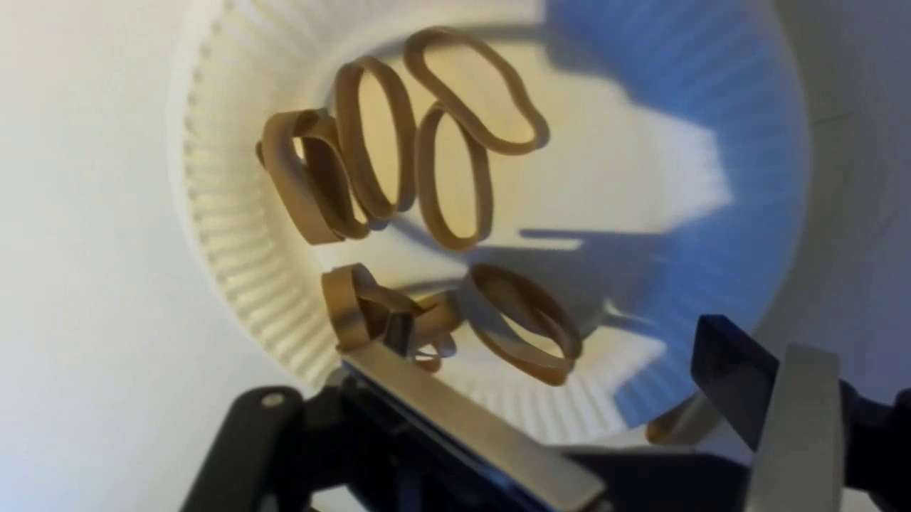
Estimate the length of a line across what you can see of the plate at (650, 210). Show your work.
Actual size ≈ 23.5 cm
Edges: (183, 221), (802, 221)
Size in pixels = 802 - 183 = 619 px
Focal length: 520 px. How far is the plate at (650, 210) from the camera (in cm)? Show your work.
Distance from the camera = focal length · actual size / size in pixels = 520 · 23.5 / 619 = 19.7 cm
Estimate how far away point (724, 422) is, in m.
0.23
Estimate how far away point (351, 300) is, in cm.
18.7
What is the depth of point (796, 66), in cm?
16.3
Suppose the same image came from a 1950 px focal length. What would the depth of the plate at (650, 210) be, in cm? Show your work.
Distance from the camera = focal length · actual size / size in pixels = 1950 · 23.5 / 619 = 74.0 cm
